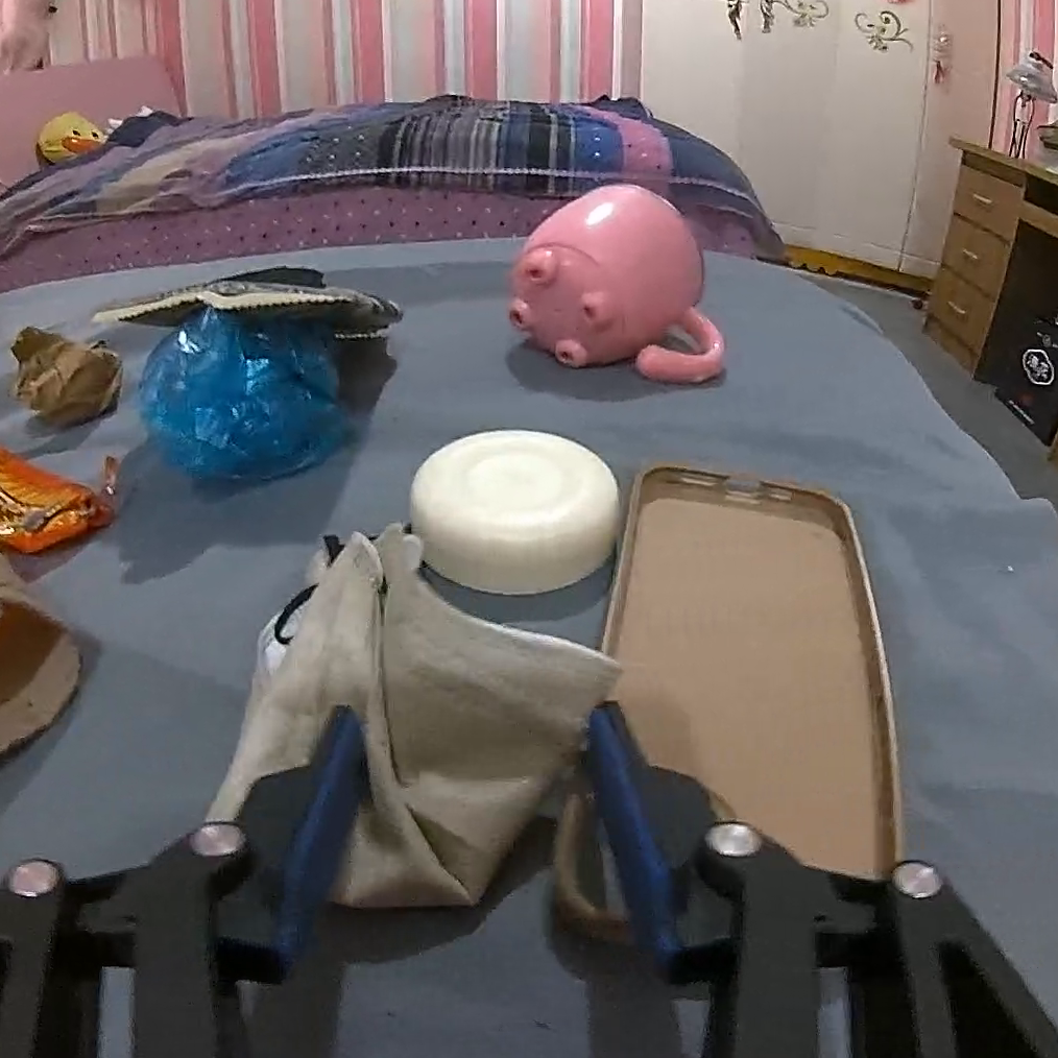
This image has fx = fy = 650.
between the white round disc at (x=518, y=509) and the pink pig mug at (x=606, y=285), the smaller one irl is the white round disc.
Since the tan phone case at (x=752, y=660) won't move, the white round disc at (x=518, y=509) must go to the right in the image to meet it.
Which way the beige cloth pouch at (x=460, y=660) moves to reach the tan phone case at (x=752, y=660), left or right in the image: right.
In image terms, the vertical direction the tan phone case at (x=752, y=660) must move to reach the pink pig mug at (x=606, y=285) is up.
the depth move for the tan phone case at (x=752, y=660) to reach the pink pig mug at (x=606, y=285), relative to the camera, is farther
Along the image's vertical axis, the pink pig mug at (x=606, y=285) is displaced from the white round disc at (x=518, y=509) in this direction: up.
Looking at the image, the pink pig mug at (x=606, y=285) is positioned relative to the beige cloth pouch at (x=460, y=660) in this vertical direction: up.
